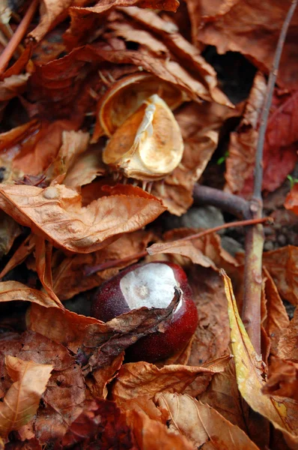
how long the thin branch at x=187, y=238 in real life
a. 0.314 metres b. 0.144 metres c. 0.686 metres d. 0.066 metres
d

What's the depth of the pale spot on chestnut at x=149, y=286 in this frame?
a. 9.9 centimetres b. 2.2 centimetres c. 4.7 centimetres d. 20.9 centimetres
d

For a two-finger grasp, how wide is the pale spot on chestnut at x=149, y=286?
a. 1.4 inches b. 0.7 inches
b

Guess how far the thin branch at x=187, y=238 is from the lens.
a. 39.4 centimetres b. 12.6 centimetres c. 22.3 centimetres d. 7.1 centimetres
c

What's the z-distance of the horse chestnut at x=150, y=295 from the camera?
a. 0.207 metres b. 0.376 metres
a

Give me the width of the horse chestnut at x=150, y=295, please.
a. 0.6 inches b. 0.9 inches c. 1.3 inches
c

